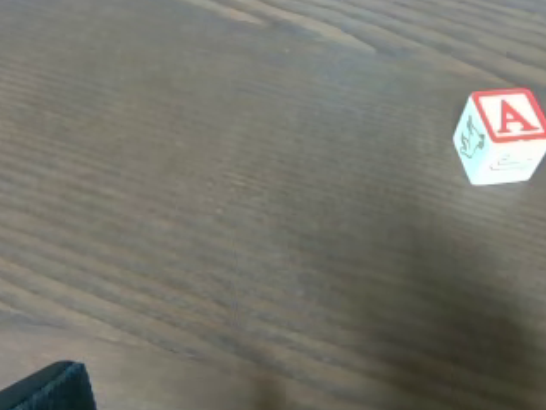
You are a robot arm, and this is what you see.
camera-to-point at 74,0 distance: 30.6 cm
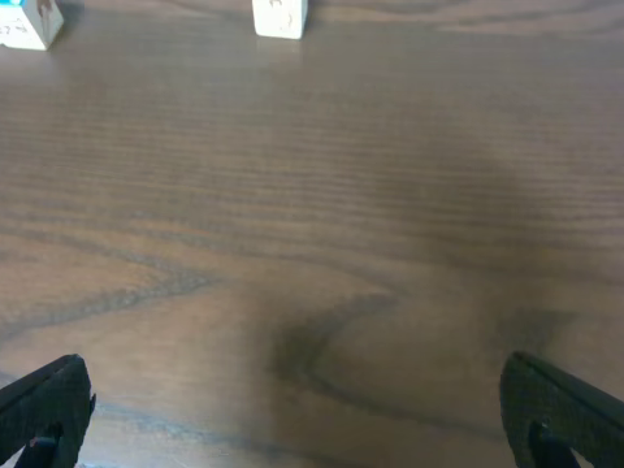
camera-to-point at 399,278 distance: 19.5 cm
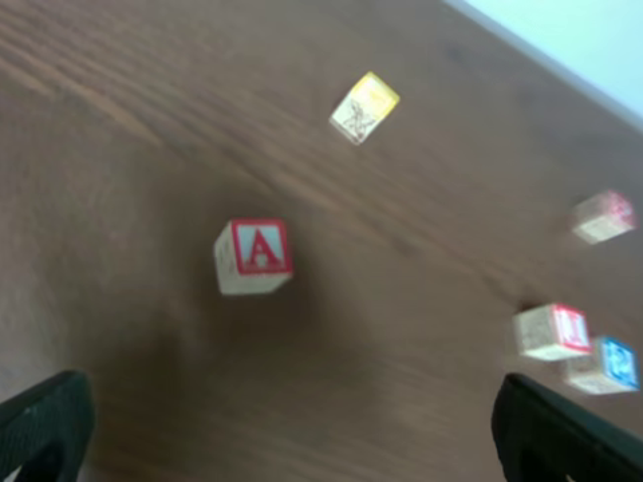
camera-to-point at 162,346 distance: 20.3 cm
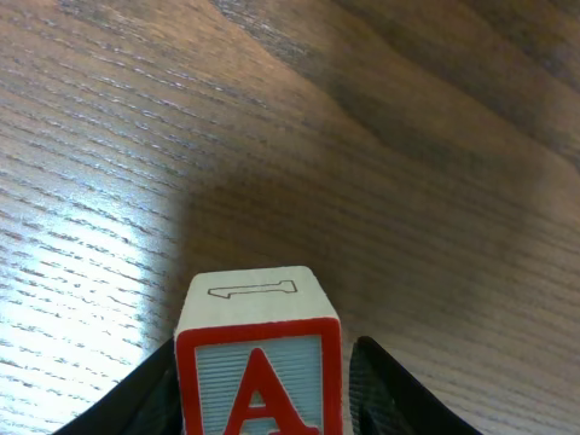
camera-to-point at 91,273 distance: 9.1 cm
